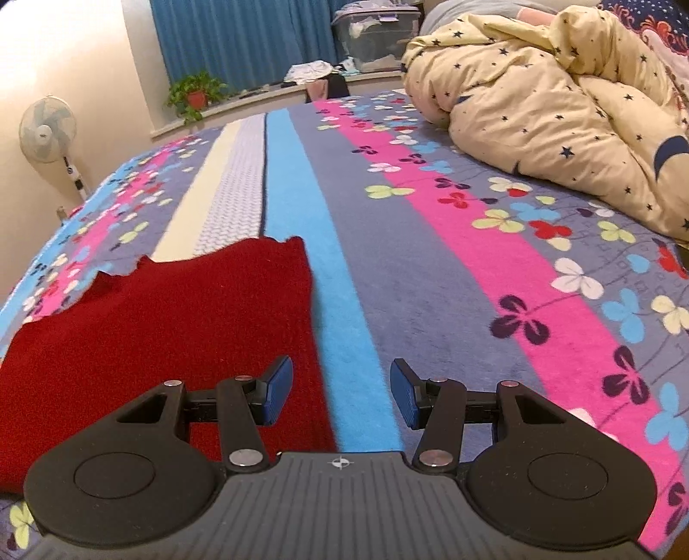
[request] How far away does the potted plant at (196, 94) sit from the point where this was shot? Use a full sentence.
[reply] Seen from the camera, the potted plant at (196, 94) lies at a depth of 67.0 inches.
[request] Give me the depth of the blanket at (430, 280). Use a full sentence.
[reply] From the lens, the blanket at (430, 280) is about 13.0 inches away.
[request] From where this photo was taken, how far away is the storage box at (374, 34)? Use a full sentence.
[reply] The range from the camera to the storage box at (374, 34) is 61.8 inches.
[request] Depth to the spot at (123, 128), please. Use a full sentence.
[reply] The distance between the lens and the spot at (123, 128) is 60.3 inches.
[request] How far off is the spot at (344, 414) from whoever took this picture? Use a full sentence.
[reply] The distance between the lens and the spot at (344, 414) is 9.0 inches.
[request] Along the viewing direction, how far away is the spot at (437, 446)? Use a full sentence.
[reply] The distance between the lens and the spot at (437, 446) is 2.4 inches.
